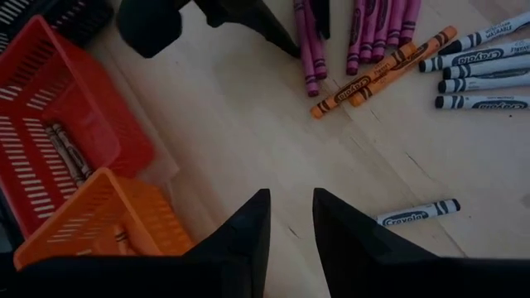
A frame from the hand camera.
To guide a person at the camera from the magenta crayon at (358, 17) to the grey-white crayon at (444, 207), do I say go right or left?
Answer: Right
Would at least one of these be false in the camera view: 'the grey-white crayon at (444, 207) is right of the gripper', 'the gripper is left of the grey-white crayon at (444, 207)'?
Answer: No
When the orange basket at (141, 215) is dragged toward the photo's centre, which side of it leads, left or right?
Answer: Right
